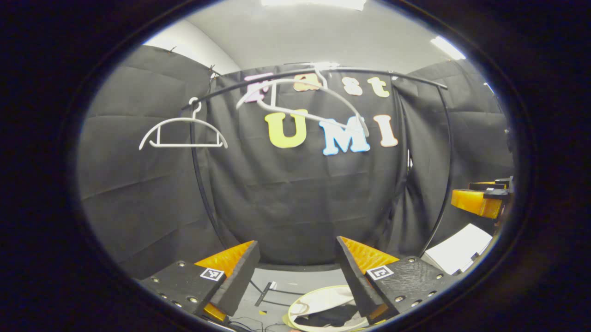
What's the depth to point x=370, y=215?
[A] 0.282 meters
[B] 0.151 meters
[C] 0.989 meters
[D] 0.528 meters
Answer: C
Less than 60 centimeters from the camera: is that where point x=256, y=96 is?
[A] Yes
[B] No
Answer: B
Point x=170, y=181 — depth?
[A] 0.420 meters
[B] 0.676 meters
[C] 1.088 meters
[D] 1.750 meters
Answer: B
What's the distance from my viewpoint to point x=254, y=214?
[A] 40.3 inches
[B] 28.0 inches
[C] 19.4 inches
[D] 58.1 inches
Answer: A
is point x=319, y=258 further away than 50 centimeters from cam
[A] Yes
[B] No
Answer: A
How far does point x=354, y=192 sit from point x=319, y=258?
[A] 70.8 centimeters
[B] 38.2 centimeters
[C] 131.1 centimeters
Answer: A
